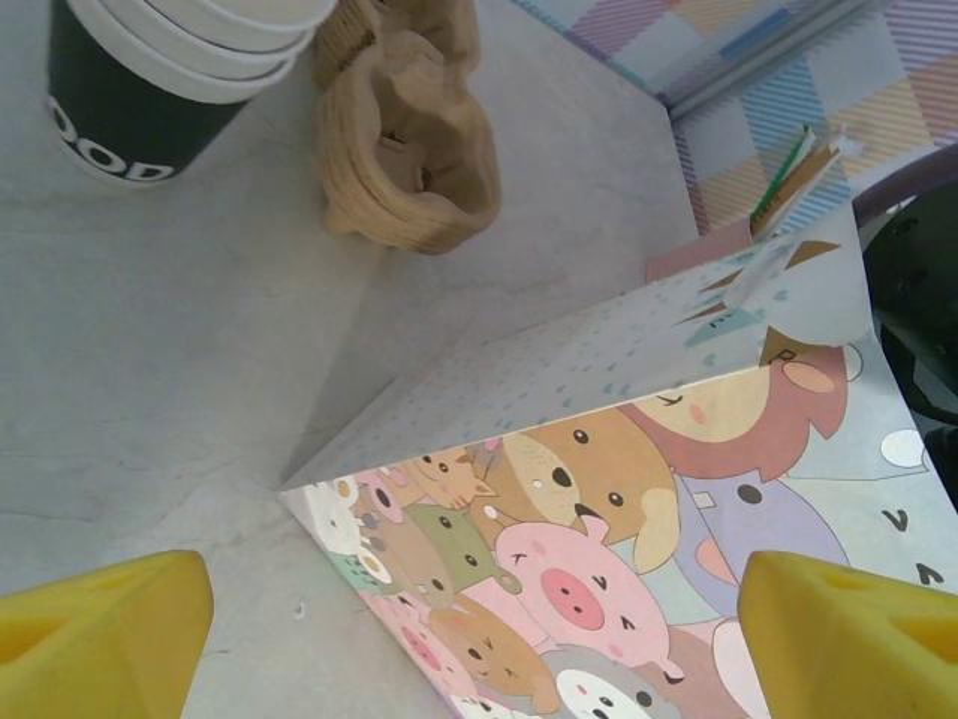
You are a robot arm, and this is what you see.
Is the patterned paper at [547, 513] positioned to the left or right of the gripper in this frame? Right
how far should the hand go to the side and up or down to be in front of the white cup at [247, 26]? 7 centimetres to the left; 9 centimetres up
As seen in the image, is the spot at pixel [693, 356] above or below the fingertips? Above
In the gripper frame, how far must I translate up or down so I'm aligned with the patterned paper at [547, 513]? 5 centimetres down
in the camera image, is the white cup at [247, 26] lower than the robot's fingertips No
